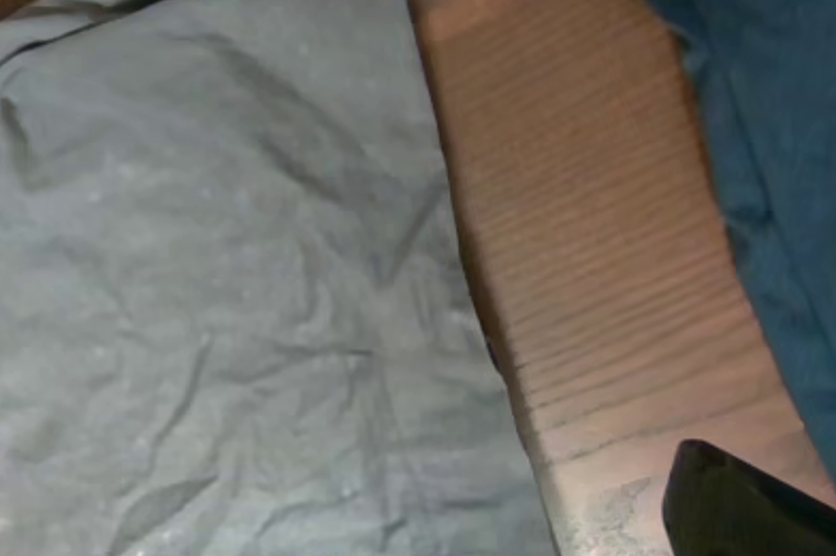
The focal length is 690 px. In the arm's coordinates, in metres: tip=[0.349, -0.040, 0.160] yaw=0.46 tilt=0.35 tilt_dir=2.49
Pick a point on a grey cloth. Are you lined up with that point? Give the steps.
Grey cloth: pixel (109, 275)
Going straight down, the gripper lands at: (396, 292)
Gap right in the image ≈ -0.116 m
Gap up in the image ≈ 0.003 m
Image right, in the arm's axes = (cos(yaw), sin(yaw)) = (cos(0.46), sin(0.46)) = (0.896, 0.444)
Image up, in the arm's axes = (-sin(yaw), cos(yaw)) = (-0.444, 0.896)
Move = gap right × image right + gap up × image up = -0.116 × (0.896, 0.444) + 0.003 × (-0.444, 0.896) = (-0.105, -0.049) m
New position = tip + move = (0.349, -0.040) + (-0.105, -0.049) = (0.244, -0.089) m
Distance to move = √((-0.105)² + (-0.049)²) = 0.116 m
Lined up (within 0.02 m)? 0.116 ≥ 0.02, so no
